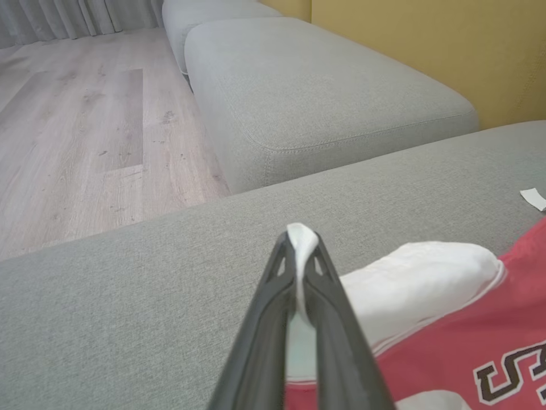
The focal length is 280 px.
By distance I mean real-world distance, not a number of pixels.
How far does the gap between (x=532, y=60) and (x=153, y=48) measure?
2530 millimetres

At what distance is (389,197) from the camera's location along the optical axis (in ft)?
1.028

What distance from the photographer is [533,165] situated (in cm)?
34.6

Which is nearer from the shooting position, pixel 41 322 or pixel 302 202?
pixel 41 322

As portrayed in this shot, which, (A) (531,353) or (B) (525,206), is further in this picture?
(B) (525,206)

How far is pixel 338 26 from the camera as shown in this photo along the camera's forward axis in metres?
1.159

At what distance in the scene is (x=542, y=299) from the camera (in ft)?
0.609

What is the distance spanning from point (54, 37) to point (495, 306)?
3783 mm

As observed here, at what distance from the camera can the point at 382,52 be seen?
930 millimetres

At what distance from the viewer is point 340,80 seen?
63.4cm

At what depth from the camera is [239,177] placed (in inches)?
22.61

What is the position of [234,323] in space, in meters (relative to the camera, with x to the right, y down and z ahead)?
(-0.029, 0.091, 0.212)

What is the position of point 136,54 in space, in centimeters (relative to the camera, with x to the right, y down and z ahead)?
(-103.8, -114.6, 222.1)

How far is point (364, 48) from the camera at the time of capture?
88.7cm

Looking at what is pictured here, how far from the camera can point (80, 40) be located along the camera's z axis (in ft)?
8.864

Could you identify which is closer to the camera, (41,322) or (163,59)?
(41,322)

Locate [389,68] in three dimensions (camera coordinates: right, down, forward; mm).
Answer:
(301, -355, 706)

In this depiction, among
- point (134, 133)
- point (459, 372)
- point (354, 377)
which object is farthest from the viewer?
point (134, 133)

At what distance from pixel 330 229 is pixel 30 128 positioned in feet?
5.426

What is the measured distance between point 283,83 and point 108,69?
73.74 inches

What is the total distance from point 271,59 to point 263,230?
62.8cm

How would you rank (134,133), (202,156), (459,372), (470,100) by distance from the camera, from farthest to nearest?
(134,133) > (202,156) > (470,100) > (459,372)

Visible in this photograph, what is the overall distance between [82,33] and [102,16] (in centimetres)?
24.9
